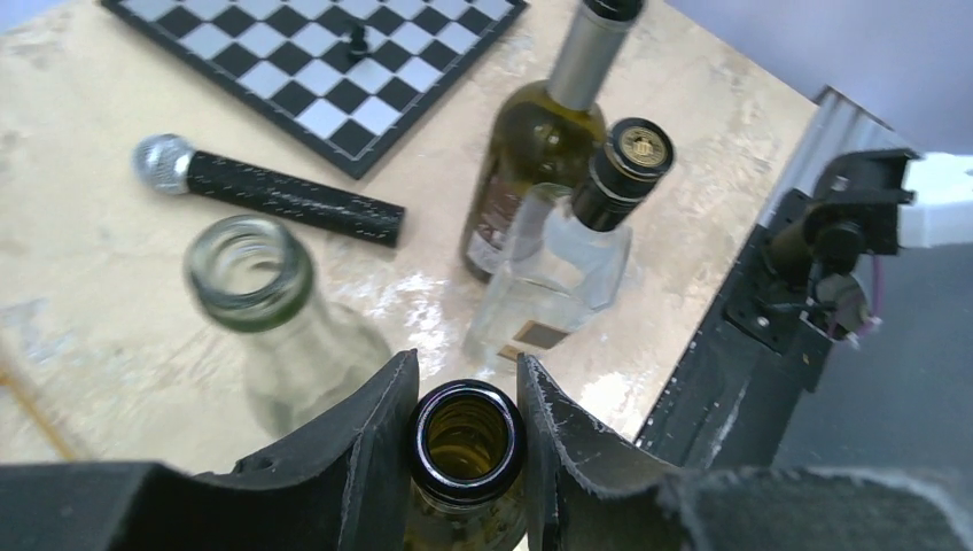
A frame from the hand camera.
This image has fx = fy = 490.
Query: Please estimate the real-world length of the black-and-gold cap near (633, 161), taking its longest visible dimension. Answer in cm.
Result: 5 cm, roughly.
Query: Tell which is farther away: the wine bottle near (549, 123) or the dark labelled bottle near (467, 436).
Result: Farther: the wine bottle
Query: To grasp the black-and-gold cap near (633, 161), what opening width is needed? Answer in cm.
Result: Just about 3 cm.
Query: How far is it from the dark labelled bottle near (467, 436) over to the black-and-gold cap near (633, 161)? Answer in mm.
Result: I'd say 121 mm.
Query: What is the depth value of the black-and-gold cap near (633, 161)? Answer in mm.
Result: I'd say 189 mm.
